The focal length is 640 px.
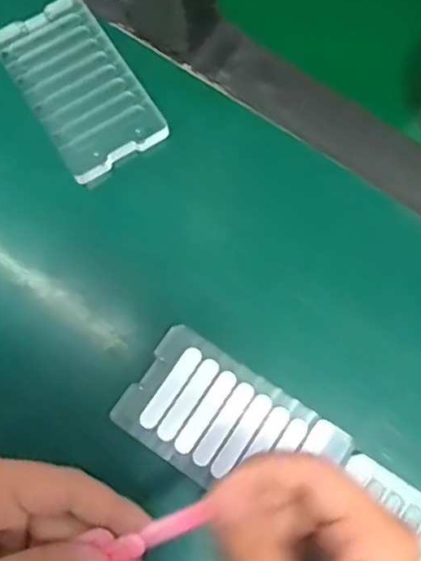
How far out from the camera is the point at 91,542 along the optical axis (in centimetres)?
28.6

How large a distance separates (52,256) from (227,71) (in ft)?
0.550

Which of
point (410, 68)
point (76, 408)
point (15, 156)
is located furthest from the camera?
point (410, 68)

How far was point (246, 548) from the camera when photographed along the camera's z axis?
0.253 meters

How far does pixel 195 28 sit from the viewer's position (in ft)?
1.381

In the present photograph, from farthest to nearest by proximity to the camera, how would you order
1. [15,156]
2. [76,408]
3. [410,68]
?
[410,68] → [15,156] → [76,408]

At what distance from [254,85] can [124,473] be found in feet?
0.835

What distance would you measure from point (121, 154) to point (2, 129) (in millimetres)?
94

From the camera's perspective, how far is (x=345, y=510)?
0.827 feet

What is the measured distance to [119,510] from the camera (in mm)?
283

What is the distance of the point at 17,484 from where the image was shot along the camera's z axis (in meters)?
0.276

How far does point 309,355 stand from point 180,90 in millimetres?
197

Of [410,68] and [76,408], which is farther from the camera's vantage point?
[410,68]

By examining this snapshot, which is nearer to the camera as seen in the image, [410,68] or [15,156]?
[15,156]

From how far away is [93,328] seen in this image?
1.270ft

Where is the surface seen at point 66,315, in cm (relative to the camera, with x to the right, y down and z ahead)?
(-8.6, 2.1, 38.9)

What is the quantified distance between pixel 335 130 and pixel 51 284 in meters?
0.211

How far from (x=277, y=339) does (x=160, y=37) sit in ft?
0.674

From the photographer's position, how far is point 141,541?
283 millimetres

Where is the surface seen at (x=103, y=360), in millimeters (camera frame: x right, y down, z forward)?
(-62, 46, 378)

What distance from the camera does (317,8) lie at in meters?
0.505

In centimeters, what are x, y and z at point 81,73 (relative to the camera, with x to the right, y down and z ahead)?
(-8.4, -13.6, 42.3)
